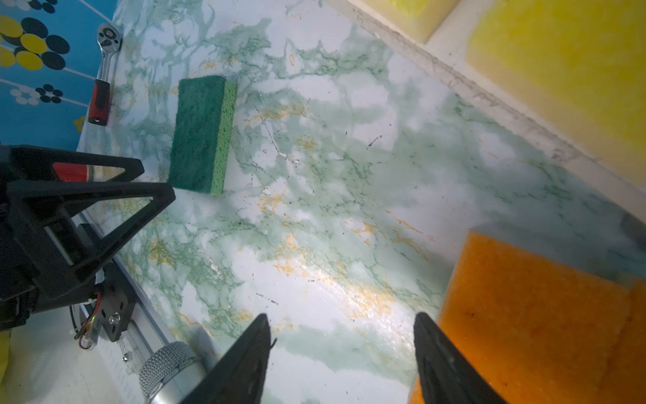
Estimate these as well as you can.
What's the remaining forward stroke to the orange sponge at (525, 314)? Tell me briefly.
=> I'd say 0.013 m.
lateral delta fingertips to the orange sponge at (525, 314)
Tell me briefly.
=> For the orange sponge at (525, 314): 0.093 m to the right.
